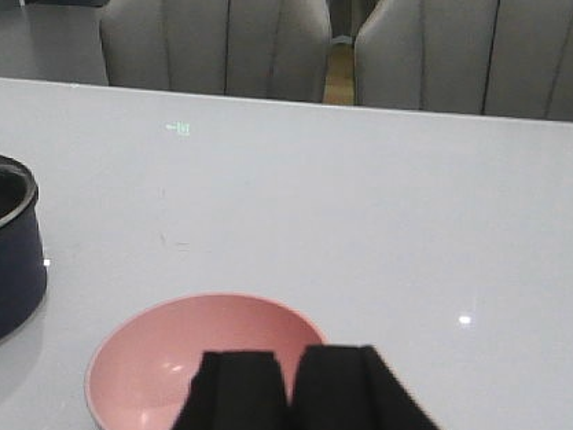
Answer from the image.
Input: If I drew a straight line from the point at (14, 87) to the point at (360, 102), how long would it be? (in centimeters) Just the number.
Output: 58.7
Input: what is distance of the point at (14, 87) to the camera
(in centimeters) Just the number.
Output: 99.2
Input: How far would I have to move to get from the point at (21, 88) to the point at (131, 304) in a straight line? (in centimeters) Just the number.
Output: 59.7
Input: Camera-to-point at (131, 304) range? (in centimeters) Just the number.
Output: 51.6
